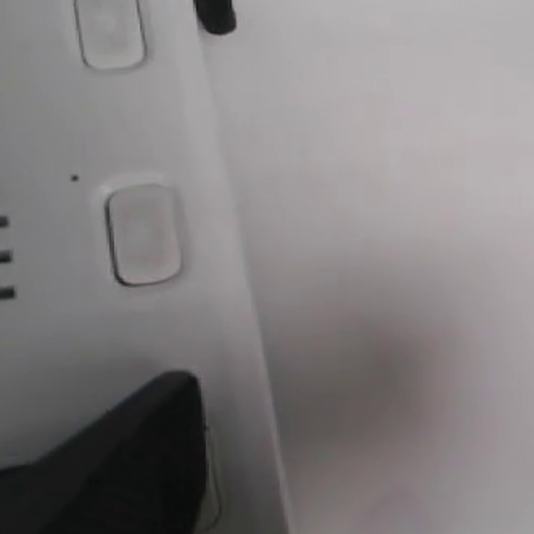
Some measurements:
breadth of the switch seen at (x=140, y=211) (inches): 0.4
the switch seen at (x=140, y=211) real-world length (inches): 0.7
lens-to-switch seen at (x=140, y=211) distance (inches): 5.4
